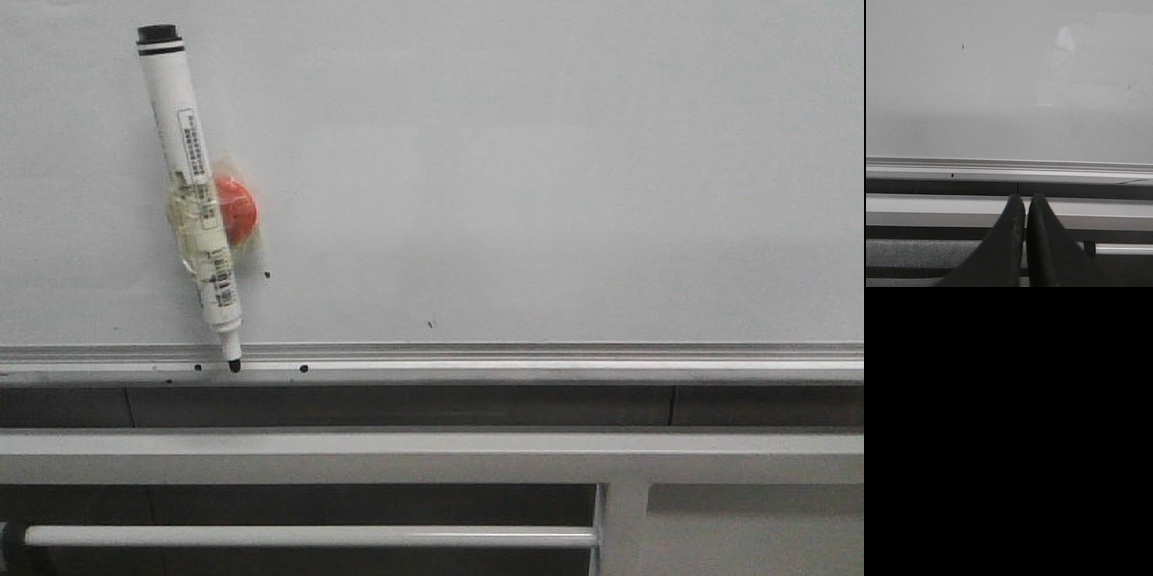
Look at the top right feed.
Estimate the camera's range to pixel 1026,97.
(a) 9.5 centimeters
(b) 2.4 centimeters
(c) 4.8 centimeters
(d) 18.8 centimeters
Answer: (d)
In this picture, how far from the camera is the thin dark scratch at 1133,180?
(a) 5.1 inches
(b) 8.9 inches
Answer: (b)
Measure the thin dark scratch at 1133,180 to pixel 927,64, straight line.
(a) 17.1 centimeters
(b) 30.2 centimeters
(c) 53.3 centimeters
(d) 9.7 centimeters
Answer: (a)
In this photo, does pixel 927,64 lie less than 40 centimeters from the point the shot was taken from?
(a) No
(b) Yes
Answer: (b)
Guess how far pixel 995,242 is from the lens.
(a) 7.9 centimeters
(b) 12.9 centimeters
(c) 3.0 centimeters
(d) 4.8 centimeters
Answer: (a)
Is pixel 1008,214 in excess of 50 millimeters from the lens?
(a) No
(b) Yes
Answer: (b)
